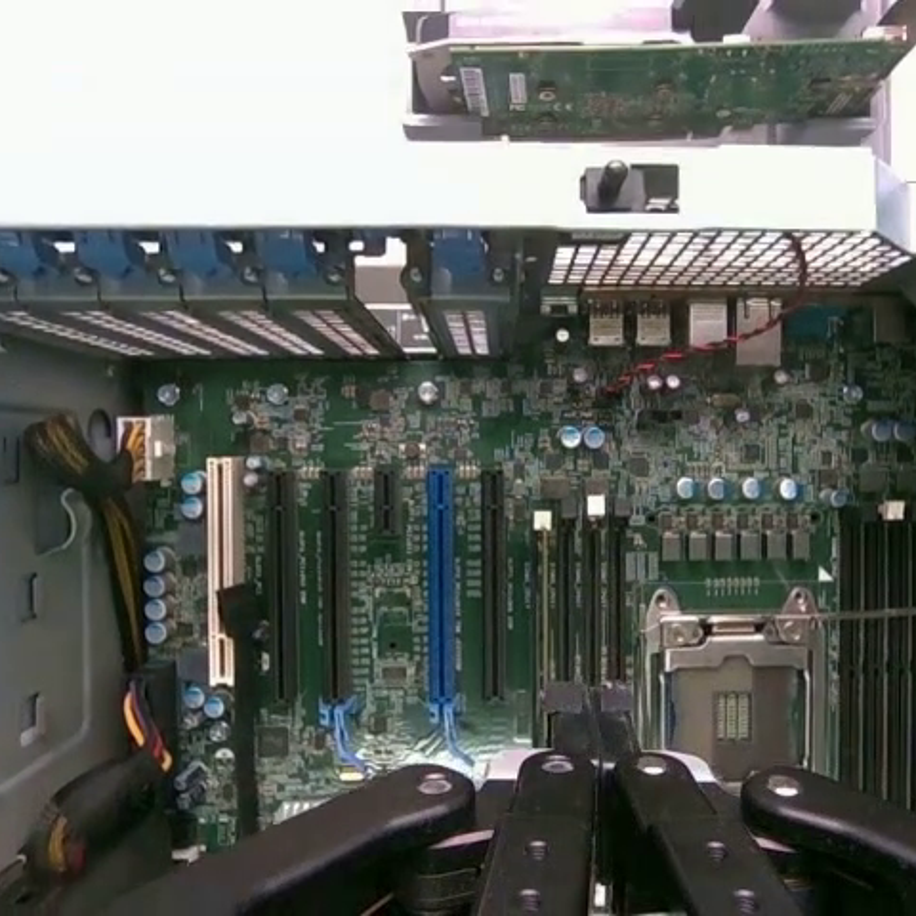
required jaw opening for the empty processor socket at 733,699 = 2.0 inches
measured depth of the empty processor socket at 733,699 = 11.7 inches
